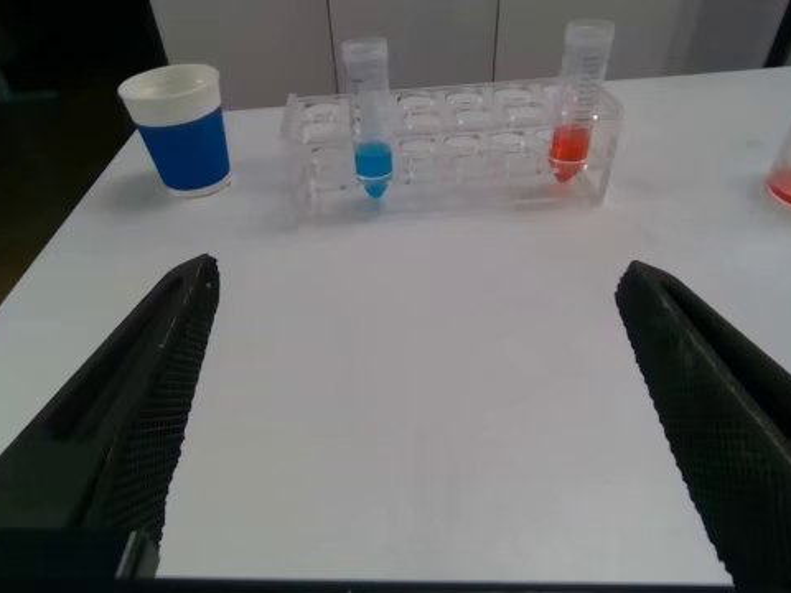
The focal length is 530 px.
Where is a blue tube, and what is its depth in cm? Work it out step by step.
Position in the image: (369, 122)
Endpoints: (364, 38), (370, 198)
Size in the image = sqrt((370 - 364)^2 + (198 - 38)^2) = 160 px
Actual size: about 11.1 cm
Distance = focal length * actual size / size in the image = 530 * 11.1 / 160 = 36.8 cm
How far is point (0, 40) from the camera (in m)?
2.878
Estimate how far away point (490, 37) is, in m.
1.279
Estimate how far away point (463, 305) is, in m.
0.334
